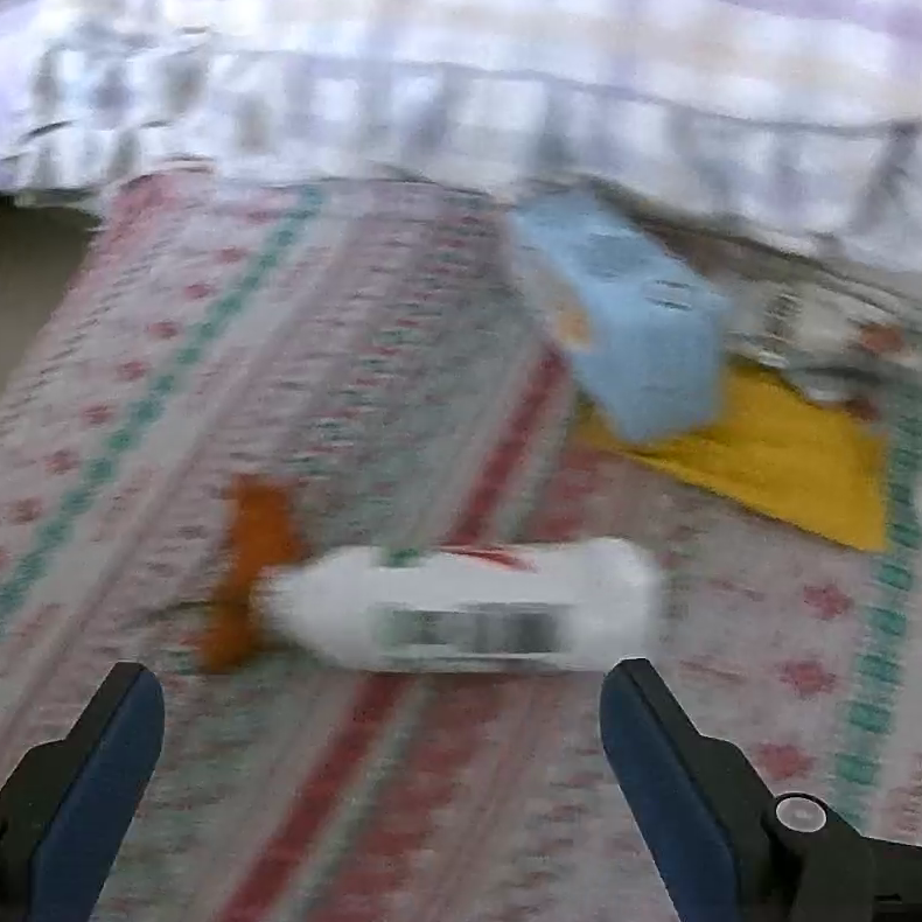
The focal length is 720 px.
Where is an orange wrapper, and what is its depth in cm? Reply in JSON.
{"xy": [251, 557], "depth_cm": 24.3}
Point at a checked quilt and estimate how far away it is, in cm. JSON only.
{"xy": [554, 2], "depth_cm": 24.1}
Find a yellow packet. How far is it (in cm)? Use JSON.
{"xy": [776, 458], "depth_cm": 22.0}
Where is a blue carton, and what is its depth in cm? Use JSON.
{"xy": [624, 312], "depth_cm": 19.6}
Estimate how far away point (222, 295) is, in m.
0.345
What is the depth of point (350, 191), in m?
0.361
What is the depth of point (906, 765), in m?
0.166
